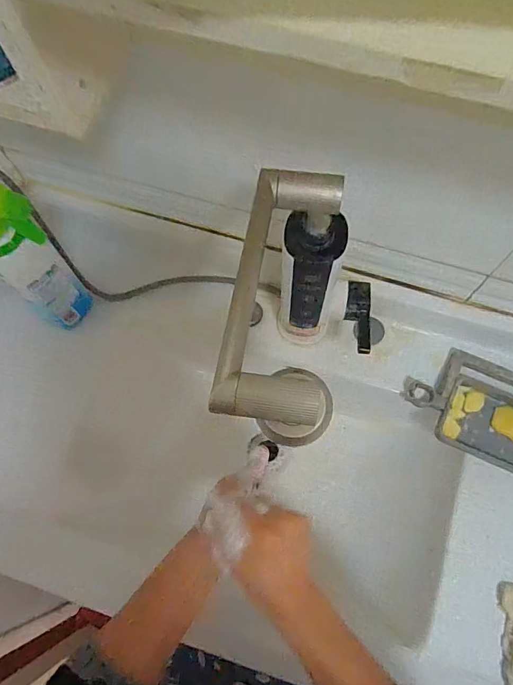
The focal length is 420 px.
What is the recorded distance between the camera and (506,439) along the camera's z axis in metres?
0.511

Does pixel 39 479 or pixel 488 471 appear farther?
pixel 39 479

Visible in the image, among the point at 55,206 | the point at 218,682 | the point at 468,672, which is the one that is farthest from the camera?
the point at 55,206

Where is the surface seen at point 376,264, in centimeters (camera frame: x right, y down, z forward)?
(15.1, -8.7, 54.9)

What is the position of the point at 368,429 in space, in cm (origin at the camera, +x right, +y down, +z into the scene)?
(16.4, 13.5, 60.1)

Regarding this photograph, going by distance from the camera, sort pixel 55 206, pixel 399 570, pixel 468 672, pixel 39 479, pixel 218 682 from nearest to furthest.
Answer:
pixel 218 682 → pixel 468 672 → pixel 399 570 → pixel 39 479 → pixel 55 206

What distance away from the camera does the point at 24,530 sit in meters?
0.524

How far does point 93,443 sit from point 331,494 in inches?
13.91

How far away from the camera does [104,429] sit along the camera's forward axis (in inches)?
23.57

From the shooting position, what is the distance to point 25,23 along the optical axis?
0.266 metres

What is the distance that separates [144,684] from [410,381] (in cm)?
42.7

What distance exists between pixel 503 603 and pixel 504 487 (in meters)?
0.133

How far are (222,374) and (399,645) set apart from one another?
0.439 m

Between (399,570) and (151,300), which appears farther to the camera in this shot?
(151,300)

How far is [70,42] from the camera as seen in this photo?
294mm

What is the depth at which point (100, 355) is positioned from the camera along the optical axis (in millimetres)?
598

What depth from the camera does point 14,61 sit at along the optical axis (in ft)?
0.943

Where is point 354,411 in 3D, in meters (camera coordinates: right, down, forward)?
(0.148, 0.112, 0.623)

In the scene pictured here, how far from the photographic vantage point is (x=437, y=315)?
1.805 feet

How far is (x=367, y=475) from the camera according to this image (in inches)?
22.85

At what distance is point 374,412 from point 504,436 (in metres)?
0.165

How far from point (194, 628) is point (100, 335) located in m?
0.396

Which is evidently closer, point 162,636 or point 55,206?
point 162,636
